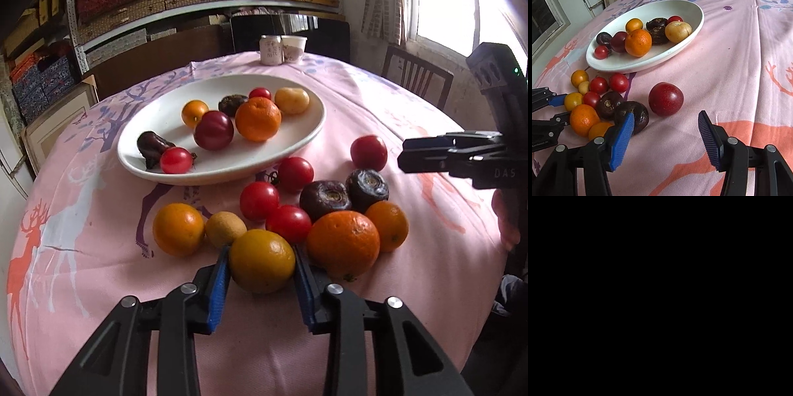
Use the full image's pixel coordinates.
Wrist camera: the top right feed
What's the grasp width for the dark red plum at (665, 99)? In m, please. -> About 0.037 m.
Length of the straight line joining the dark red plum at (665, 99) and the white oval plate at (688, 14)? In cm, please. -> About 21.2 cm.
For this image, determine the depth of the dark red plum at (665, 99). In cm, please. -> About 13.9 cm.
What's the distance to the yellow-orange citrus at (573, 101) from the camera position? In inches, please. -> About 7.0 in.
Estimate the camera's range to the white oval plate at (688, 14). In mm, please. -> About 274 mm.
